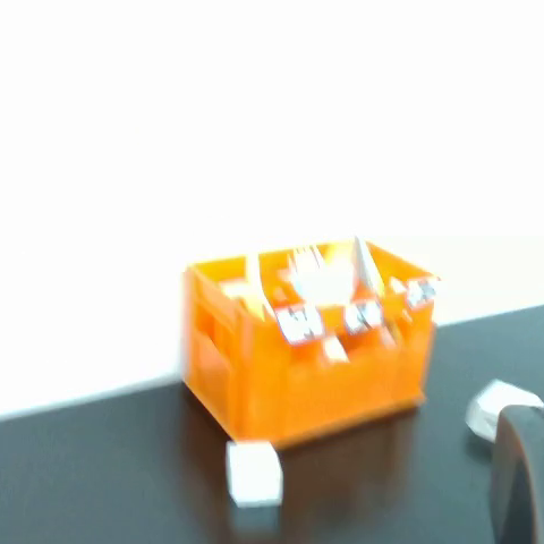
Does the holder fit in 44 cm of space side to side? (yes/no) Yes.
What is the depth value of the holder? Tell me briefly. Around 57.5 cm.
